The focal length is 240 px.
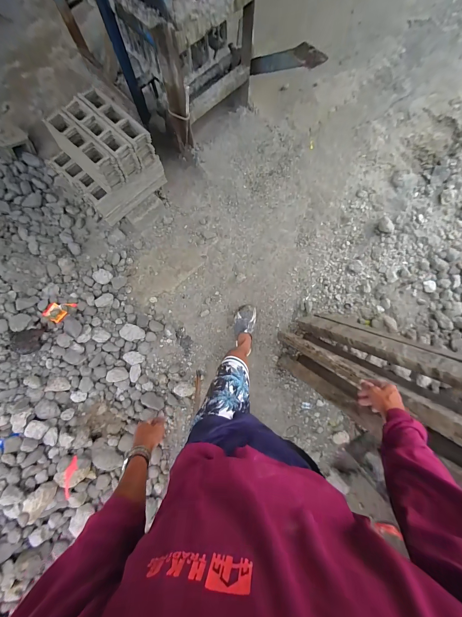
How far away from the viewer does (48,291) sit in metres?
1.227

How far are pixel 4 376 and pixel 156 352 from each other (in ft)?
2.072

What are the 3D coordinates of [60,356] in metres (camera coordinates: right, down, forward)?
(-0.794, 0.225, 1.132)

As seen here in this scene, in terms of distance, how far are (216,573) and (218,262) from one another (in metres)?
1.255

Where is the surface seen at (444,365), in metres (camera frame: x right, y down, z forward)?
(0.648, 0.174, 0.738)

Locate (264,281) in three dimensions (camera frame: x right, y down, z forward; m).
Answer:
(0.188, -0.150, 1.355)

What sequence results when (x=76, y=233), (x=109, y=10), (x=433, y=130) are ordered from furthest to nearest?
(x=433, y=130) > (x=76, y=233) > (x=109, y=10)

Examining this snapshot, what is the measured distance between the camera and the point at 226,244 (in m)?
1.370

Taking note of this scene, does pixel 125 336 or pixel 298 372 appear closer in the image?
pixel 298 372

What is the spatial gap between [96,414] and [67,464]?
0.238 metres

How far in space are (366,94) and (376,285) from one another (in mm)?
1275

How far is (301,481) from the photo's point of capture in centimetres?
38.0

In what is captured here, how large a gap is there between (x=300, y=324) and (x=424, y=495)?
998 mm

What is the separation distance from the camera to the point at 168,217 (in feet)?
4.579

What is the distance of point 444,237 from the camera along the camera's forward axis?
137.7 centimetres

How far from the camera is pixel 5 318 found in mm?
1103

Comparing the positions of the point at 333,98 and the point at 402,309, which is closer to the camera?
the point at 402,309

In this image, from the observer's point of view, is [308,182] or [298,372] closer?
[298,372]

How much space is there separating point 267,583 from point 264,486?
0.529 feet

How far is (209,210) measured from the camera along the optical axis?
140.0 cm

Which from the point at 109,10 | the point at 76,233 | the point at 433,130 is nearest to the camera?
the point at 109,10

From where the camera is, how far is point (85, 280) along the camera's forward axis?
1.318 meters

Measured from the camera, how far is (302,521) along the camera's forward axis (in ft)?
0.966
